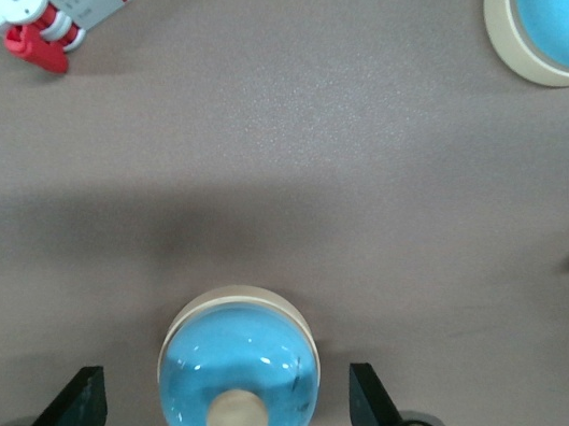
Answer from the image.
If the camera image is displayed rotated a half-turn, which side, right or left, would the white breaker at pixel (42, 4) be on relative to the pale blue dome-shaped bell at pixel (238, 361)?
right
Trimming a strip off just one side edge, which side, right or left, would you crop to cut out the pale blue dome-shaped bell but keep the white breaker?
right
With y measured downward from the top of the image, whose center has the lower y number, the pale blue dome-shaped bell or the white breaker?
the white breaker
